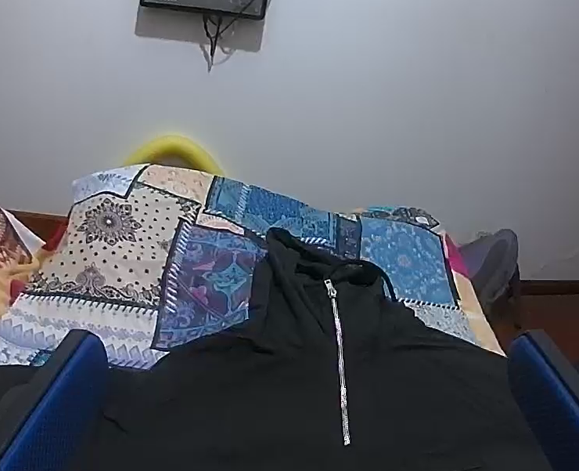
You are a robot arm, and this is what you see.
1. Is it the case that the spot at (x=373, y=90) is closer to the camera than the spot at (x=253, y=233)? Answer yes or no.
no
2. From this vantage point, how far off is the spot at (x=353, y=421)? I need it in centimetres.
44.8
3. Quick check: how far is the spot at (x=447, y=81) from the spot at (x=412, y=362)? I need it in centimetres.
135.5
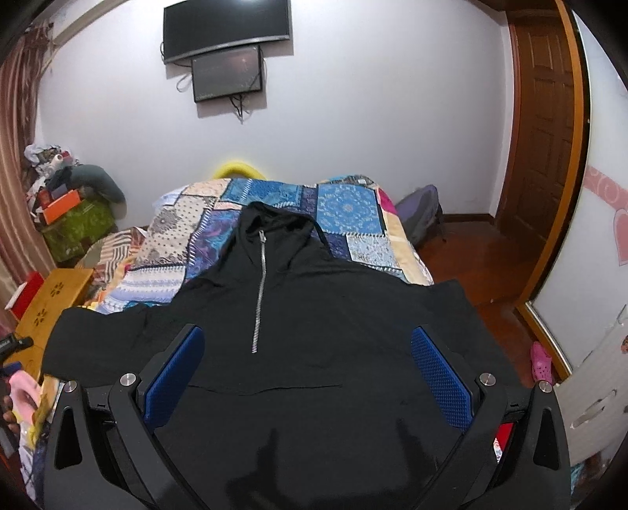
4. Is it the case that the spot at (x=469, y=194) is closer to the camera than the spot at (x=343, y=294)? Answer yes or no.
no
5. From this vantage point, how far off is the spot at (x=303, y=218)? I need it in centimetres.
49.1
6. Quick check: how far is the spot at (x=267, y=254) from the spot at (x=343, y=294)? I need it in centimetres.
15.0
